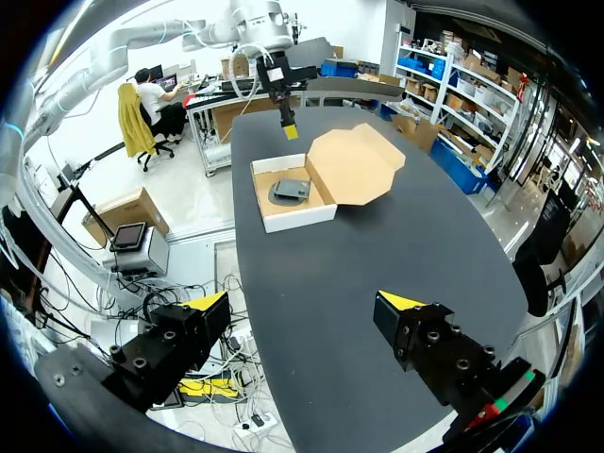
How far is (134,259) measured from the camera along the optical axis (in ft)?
2.558

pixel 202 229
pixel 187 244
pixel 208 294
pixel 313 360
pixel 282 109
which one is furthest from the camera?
pixel 202 229

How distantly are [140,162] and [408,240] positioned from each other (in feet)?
9.782

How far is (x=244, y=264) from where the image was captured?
1.100 ft

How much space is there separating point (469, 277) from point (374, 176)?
0.320m

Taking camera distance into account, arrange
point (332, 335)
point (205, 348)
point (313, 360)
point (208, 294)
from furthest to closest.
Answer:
point (208, 294), point (332, 335), point (313, 360), point (205, 348)

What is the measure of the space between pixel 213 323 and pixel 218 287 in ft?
3.537

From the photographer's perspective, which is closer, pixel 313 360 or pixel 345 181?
pixel 313 360

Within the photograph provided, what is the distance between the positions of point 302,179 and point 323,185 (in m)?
0.078

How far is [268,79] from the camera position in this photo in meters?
0.312

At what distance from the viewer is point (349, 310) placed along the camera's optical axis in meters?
0.290

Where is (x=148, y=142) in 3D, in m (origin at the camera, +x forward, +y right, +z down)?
(1.554, -1.719, -0.928)

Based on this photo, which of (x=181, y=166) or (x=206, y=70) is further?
(x=206, y=70)

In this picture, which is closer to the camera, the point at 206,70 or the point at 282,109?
the point at 282,109

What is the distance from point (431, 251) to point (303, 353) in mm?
328

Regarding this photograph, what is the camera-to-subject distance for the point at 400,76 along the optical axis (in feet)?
8.122

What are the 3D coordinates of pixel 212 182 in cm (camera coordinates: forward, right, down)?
(162.8, -81.9, -39.7)

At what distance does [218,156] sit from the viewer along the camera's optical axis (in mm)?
1591

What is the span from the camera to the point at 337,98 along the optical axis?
2.547 metres

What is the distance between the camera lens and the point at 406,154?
2.040ft

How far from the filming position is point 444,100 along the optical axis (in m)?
1.936

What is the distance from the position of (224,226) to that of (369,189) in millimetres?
1147

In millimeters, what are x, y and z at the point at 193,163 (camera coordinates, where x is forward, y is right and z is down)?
(1833, -1184, -679)
